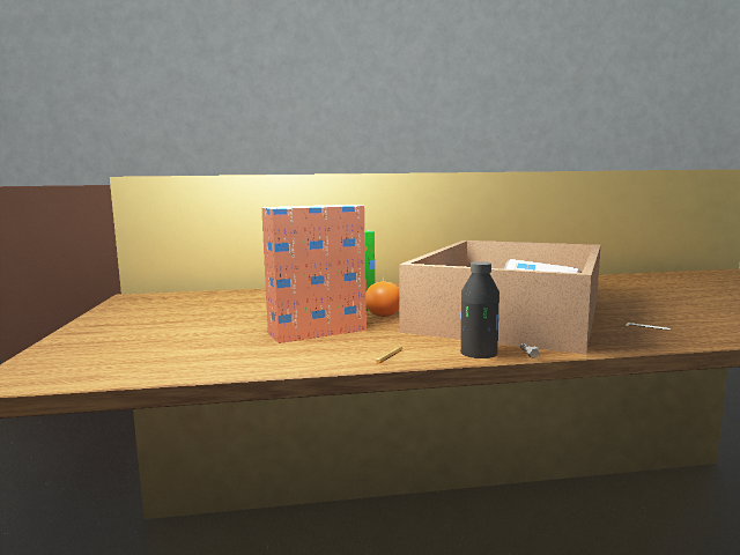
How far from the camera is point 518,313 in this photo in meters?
0.81

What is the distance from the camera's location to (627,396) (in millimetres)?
1602

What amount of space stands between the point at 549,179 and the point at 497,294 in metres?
0.81

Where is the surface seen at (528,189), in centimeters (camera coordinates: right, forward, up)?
(44.1, 144.3, 24.5)

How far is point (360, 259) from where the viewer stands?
0.89m

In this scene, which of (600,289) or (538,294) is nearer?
(538,294)

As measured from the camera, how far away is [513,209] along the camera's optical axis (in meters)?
1.45

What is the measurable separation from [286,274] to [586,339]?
0.47m

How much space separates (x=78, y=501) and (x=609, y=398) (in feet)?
5.34

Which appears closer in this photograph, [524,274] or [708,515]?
[524,274]

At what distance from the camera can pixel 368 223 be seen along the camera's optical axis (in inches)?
55.00

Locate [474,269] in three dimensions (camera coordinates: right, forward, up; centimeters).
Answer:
(15.3, 75.8, 1.1)

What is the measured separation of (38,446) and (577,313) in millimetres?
1938

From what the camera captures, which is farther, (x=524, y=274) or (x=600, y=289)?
(x=600, y=289)

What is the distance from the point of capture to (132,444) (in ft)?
6.16

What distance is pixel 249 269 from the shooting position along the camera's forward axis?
4.507ft

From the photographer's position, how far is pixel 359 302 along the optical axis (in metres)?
0.91

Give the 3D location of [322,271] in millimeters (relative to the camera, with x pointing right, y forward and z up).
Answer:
(-80, 866, 11)

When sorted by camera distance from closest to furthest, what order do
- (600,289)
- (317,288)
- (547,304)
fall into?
(547,304), (317,288), (600,289)

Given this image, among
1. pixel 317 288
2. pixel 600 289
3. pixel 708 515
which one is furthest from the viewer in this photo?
pixel 708 515

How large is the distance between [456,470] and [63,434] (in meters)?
1.47

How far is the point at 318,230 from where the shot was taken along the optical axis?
0.85 m

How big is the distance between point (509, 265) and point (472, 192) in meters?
0.57
